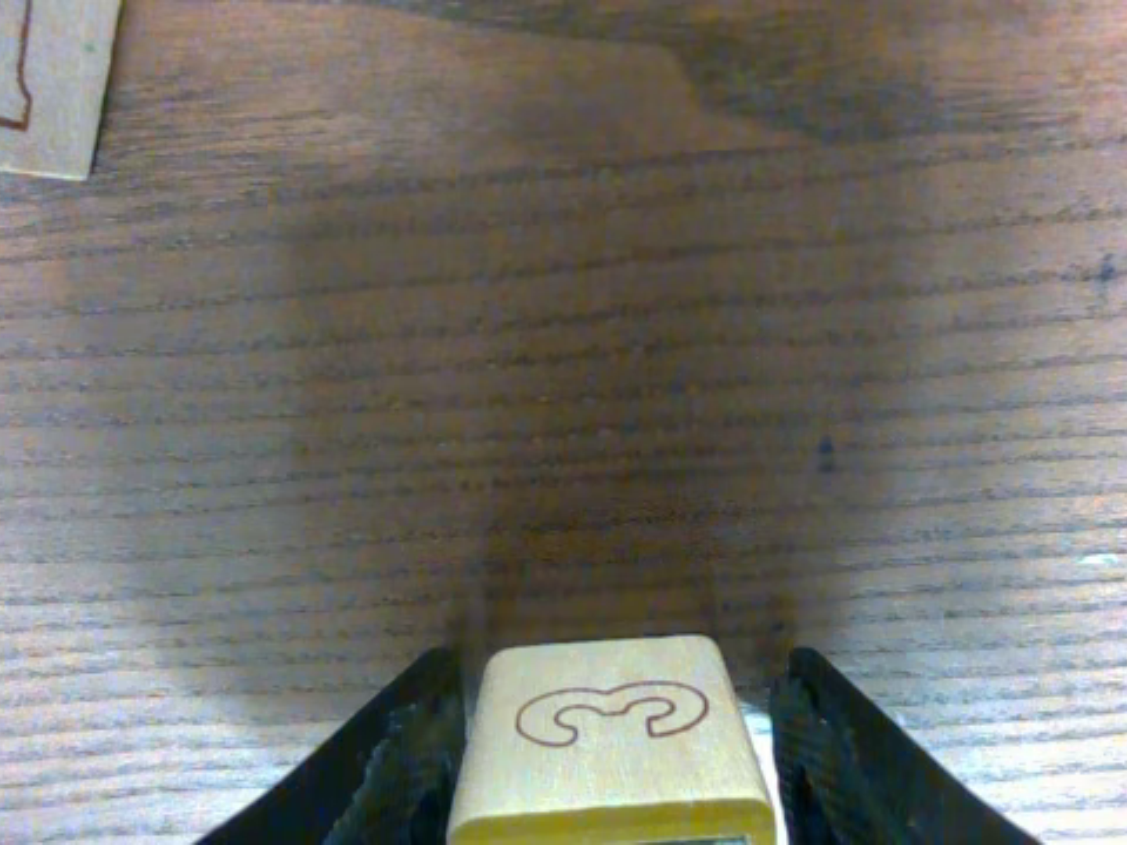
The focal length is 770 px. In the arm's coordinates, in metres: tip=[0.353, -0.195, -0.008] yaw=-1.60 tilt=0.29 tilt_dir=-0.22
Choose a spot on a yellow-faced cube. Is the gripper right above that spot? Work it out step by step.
Yellow-faced cube: pixel (611, 719)
Spot straight below the gripper: (604, 693)
Error right in the picture: about 0.000 m
Error up in the picture: about 0.006 m, after correcting for the viewing angle (in raw pixels, the point is below the landing spot)
Picture right, in the arm's axes = (cos(yaw), sin(yaw)) = (cos(-1.60), sin(-1.60)) = (-0.029, -1.000)
Picture up, in the arm's axes = (-sin(yaw), cos(yaw)) = (1.000, -0.029)
Move = error right * picture right + error up * picture up = 0.000 * (-0.029, -1.000) + 0.006 * (1.000, -0.029) = (0.006, 0.000) m
New position = tip + move = (0.353, -0.195) + (0.006, 0.000) = (0.359, -0.195) m
Distance to move = sqrt(0.006^2 + 0.000^2) = 0.006 m
Lined up (within 0.02 m)? 0.006 < 0.02, so yes
